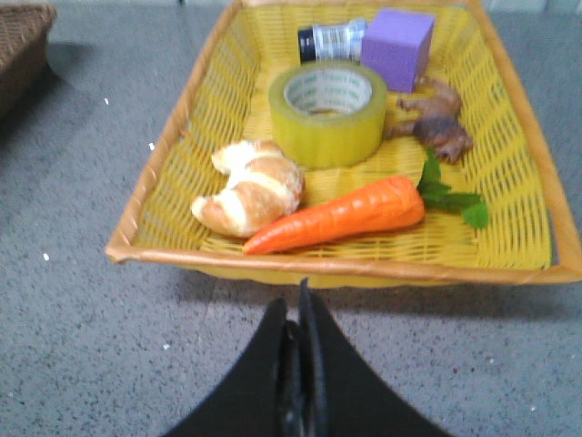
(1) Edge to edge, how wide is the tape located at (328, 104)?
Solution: Around 10.0 centimeters
